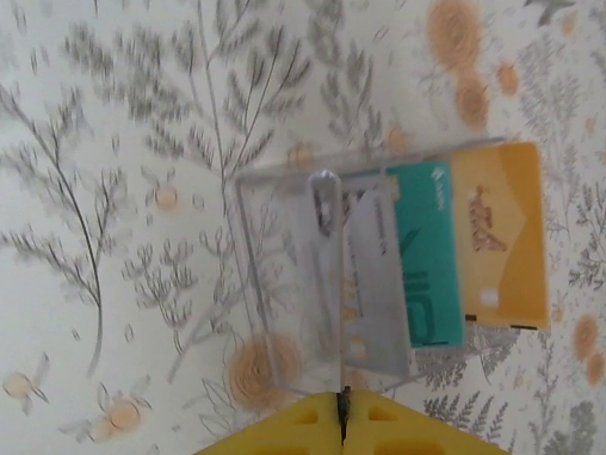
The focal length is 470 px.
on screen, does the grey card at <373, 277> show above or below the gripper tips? above
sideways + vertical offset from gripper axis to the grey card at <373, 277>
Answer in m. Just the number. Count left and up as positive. [-0.017, -0.030]
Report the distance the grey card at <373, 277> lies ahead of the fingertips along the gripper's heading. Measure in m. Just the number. 0.108
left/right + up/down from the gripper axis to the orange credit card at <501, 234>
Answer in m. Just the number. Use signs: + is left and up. [-0.079, -0.020]
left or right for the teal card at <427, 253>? right
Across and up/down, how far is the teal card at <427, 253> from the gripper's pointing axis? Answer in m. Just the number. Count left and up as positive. [-0.042, -0.024]
